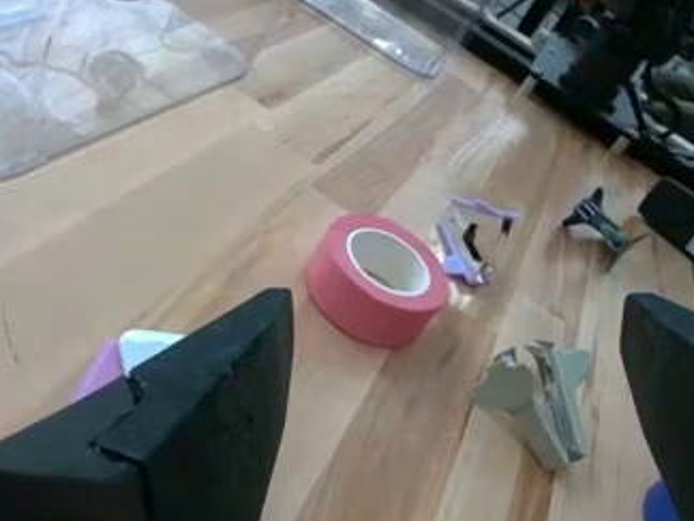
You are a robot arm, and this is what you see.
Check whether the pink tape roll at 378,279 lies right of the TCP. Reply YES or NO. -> NO
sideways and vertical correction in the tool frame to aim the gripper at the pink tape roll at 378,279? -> The gripper should go 2.1 centimeters to the left and 8.3 centimeters down.
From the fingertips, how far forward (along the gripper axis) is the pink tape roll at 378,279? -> The pink tape roll at 378,279: 19.8 centimeters.
